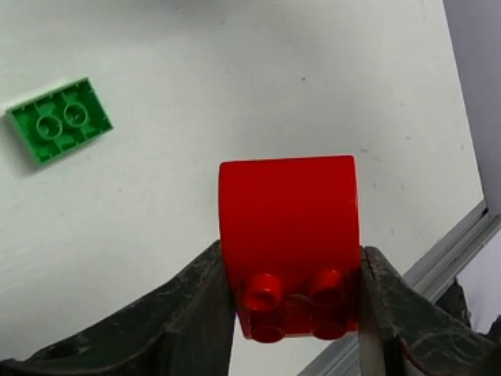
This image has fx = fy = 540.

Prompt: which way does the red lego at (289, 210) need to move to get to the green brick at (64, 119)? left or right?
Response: left

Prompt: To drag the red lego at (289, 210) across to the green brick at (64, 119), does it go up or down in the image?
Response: up

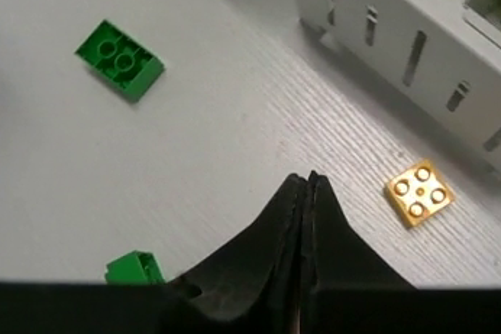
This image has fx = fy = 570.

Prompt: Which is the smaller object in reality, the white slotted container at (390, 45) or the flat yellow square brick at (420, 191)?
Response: the flat yellow square brick

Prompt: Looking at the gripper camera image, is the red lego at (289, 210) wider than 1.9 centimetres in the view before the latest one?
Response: yes

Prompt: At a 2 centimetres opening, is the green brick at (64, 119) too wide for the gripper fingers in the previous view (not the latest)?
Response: yes

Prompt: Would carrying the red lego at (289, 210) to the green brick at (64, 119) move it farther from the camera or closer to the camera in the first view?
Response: farther

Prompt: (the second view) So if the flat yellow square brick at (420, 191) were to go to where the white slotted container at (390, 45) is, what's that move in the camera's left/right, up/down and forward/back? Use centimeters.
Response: 2.2 centimetres left, 8.6 centimetres up, 3.0 centimetres back

